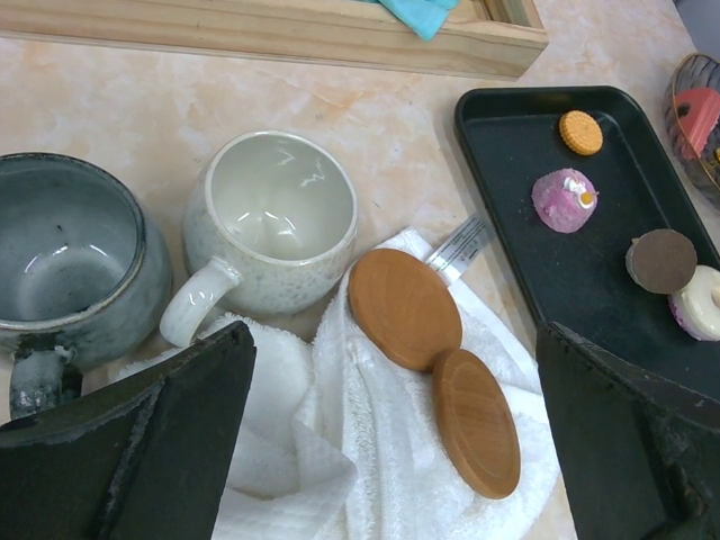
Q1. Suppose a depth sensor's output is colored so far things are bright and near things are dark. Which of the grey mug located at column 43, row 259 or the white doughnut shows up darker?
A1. The grey mug.

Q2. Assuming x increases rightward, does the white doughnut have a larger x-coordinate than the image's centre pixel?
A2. Yes.

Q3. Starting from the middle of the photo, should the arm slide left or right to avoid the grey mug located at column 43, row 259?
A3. Right.

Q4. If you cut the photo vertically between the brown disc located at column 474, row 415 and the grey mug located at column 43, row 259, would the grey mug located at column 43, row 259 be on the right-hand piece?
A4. No.

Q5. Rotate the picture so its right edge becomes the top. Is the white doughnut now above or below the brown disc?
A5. Above.

